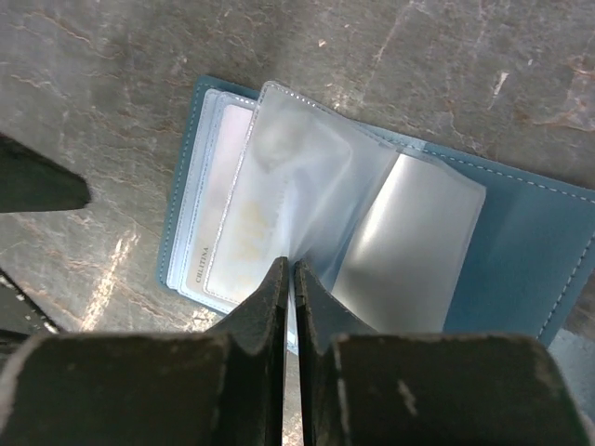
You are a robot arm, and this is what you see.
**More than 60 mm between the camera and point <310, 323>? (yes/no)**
yes

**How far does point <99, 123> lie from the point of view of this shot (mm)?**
about 186 mm

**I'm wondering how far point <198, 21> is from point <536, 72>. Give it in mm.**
about 133 mm

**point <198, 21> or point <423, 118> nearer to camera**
point <423, 118>

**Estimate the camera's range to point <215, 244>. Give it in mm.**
about 167 mm

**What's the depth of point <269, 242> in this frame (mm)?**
about 154 mm

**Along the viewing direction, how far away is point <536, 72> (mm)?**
about 117 mm

